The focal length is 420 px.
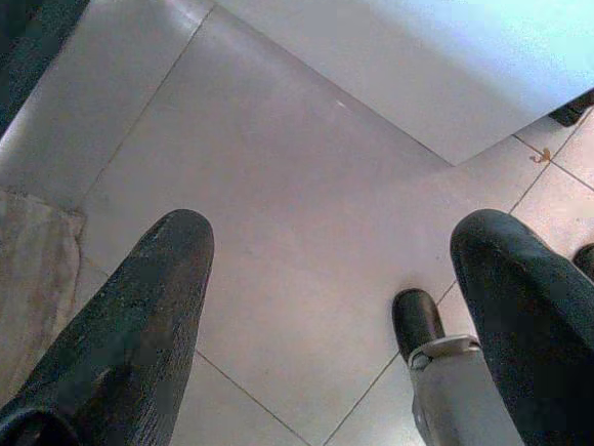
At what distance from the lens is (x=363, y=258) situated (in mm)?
635

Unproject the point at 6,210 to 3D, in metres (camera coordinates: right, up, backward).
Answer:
(-0.485, 0.021, -0.706)

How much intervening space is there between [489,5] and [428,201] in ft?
1.284

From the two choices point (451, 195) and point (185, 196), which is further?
point (185, 196)

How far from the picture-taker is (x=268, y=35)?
639 millimetres

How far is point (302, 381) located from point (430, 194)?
34.8 cm

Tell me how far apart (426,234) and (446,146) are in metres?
0.139

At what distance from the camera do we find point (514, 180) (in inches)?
23.43

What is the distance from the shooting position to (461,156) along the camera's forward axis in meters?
0.549

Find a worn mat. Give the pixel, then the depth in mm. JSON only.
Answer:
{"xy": [16, 280], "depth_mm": 696}

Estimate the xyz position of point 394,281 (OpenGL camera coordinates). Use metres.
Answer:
(0.147, -0.088, -0.627)

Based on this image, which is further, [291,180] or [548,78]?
[291,180]

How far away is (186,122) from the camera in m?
0.694

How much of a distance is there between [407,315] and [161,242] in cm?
55.3

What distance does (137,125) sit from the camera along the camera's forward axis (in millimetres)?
713

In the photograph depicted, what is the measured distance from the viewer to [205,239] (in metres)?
0.096

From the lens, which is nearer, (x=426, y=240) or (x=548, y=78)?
(x=548, y=78)

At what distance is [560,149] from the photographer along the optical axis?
0.579m
